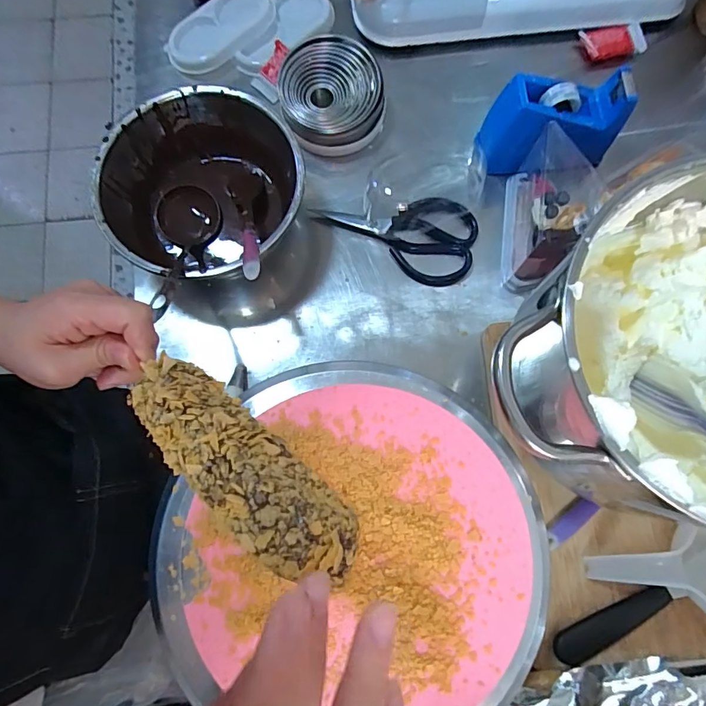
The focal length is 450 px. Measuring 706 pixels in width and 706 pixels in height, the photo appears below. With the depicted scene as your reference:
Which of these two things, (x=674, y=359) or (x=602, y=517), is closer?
(x=674, y=359)

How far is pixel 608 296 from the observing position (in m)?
0.35

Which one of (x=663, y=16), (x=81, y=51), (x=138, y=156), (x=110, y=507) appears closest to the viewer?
(x=110, y=507)

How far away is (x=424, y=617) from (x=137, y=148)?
1.726 ft

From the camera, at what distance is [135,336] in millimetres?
267

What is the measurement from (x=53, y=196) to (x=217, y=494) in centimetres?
154.9

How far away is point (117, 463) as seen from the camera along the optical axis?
0.40m

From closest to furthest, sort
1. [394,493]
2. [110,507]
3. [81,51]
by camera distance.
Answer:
[394,493]
[110,507]
[81,51]

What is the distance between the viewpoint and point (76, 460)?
1.177 ft

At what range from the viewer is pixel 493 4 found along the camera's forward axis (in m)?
0.57

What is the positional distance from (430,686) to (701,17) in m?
0.80

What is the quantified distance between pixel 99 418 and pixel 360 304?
0.929 ft

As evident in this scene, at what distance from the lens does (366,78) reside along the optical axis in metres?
0.54

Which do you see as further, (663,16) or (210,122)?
(663,16)

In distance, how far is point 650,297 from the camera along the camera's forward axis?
0.35 metres

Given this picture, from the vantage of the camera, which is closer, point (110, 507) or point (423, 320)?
point (110, 507)

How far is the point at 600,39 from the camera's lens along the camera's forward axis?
575mm

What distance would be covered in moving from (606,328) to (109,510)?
43.4 cm

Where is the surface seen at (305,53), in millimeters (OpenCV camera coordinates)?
(-52, -330, 526)

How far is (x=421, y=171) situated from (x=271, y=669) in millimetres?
539

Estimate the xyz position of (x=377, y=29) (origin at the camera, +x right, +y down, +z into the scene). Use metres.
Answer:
(0.030, -0.390, 0.576)

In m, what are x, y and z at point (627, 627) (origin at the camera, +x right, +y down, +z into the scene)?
(0.254, 0.256, 0.393)

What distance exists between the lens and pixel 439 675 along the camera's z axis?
29.7 cm
